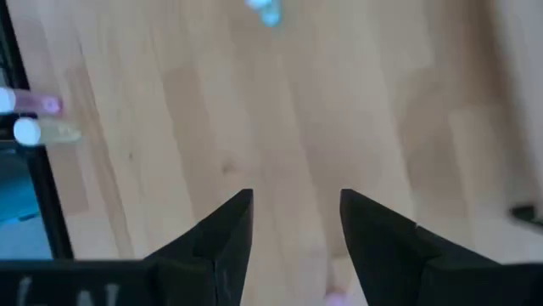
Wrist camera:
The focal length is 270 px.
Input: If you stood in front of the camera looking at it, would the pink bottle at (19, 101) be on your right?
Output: Yes
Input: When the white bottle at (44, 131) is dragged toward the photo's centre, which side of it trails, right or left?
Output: Left
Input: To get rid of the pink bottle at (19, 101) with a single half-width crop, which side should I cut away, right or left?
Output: Left
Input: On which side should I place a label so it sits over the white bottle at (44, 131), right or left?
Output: Left
